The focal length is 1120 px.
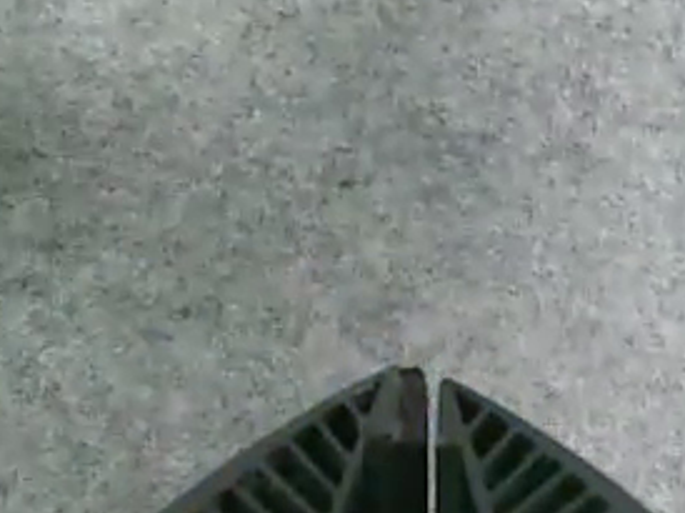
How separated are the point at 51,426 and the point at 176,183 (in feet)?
0.219

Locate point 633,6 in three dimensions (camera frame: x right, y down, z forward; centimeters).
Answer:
(9.3, -8.0, 35.1)

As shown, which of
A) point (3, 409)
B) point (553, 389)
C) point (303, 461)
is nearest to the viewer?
point (303, 461)

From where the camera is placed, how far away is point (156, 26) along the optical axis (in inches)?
12.15

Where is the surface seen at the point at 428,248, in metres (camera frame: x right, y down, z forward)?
(0.024, -0.002, 0.315)

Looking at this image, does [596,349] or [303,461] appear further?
[596,349]

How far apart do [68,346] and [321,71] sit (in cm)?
9.9

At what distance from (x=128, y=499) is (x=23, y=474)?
0.024 meters

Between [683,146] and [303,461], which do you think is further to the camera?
[683,146]

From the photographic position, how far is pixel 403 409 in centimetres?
13.0

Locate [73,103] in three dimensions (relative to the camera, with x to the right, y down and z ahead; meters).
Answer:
(-0.067, -0.039, 0.299)

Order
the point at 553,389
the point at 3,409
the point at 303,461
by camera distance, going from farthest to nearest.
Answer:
the point at 553,389
the point at 3,409
the point at 303,461

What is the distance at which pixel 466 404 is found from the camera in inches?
5.10

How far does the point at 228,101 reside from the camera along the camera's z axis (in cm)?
30.9

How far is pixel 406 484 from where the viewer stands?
0.125 m

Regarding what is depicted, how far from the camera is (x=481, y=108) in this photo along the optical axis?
1.078ft

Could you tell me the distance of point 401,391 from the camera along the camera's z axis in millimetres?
134

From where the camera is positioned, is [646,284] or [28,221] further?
[646,284]

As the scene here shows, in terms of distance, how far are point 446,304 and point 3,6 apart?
0.137m

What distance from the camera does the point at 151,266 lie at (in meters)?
0.295

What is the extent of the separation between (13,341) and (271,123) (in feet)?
0.279

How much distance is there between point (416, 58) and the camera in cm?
32.6

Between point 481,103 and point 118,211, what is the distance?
10.7cm
